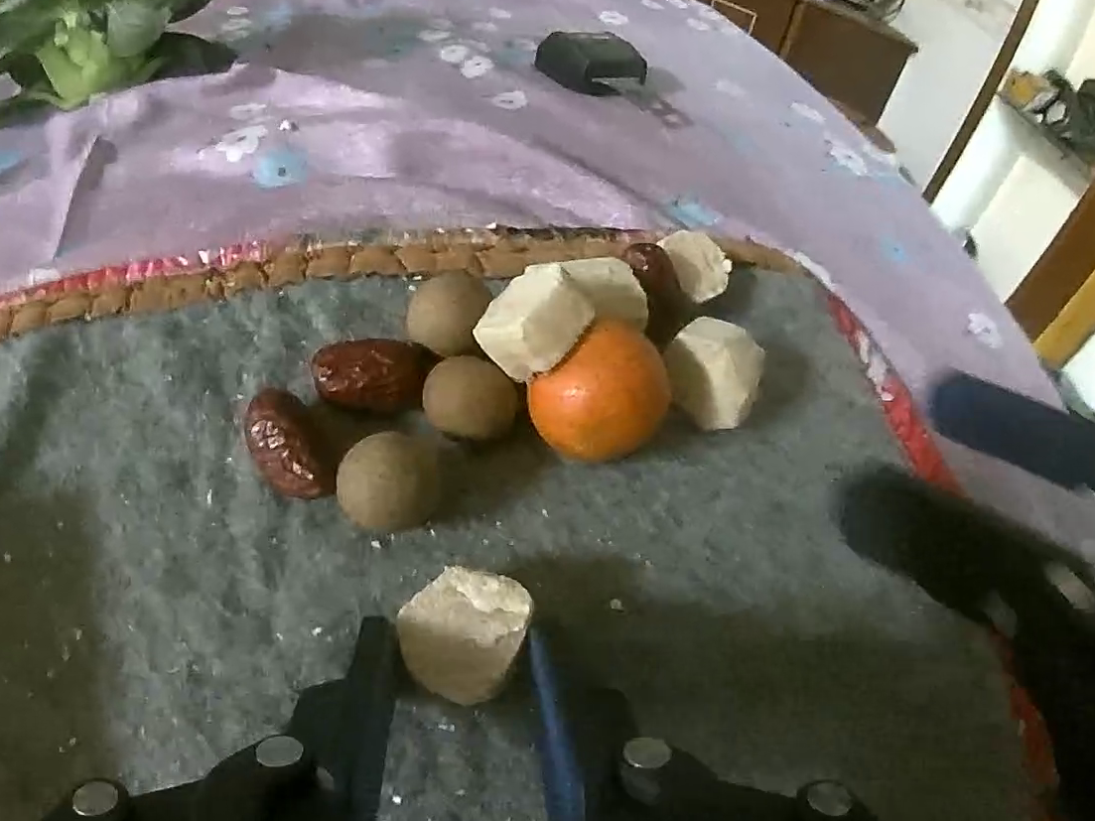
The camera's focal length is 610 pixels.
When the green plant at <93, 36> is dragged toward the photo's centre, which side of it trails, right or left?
left

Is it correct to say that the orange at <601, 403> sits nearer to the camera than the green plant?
yes

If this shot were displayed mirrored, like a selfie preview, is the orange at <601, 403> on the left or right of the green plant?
left

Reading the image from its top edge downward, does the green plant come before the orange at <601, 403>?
yes

